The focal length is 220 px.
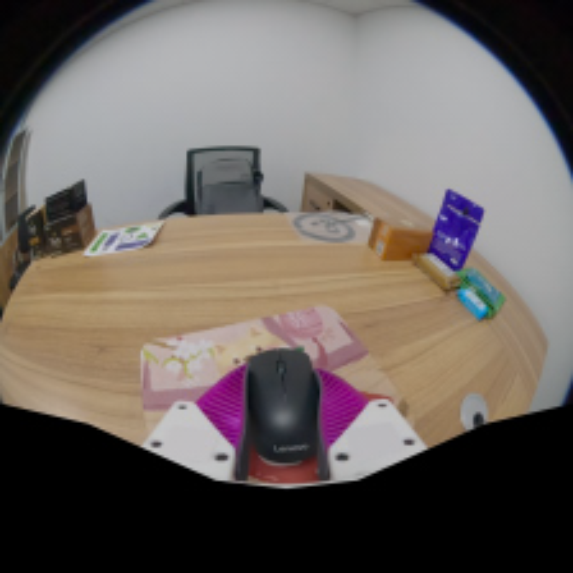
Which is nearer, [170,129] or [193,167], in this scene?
[193,167]

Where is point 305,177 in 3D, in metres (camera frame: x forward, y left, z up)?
(1.274, -0.117, 0.667)

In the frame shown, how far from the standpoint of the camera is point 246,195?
1.042 m

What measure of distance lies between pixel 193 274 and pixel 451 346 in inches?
16.87

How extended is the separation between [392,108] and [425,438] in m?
1.599

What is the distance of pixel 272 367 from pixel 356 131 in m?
1.858

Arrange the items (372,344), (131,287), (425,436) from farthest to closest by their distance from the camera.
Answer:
(131,287) > (372,344) > (425,436)

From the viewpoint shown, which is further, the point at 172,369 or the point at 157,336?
the point at 157,336

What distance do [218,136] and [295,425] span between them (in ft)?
5.516

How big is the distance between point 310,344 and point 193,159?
120.1cm

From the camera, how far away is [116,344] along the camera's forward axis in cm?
21.0

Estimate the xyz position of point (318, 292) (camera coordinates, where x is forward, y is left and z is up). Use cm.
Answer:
(33.9, -4.8, -1.1)

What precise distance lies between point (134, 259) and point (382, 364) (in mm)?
445

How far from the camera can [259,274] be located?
35.8 cm

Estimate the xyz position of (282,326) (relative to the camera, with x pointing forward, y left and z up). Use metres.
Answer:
(0.272, 0.005, -0.050)

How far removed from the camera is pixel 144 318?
25.2 cm

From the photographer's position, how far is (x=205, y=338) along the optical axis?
0.243 meters

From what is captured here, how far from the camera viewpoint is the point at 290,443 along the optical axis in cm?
10.2

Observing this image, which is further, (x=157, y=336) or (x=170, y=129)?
(x=170, y=129)

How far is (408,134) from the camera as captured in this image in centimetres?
92.1

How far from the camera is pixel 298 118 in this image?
130.5 cm

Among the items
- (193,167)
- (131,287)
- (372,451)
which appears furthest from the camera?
(193,167)

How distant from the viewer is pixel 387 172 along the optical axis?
1.199m
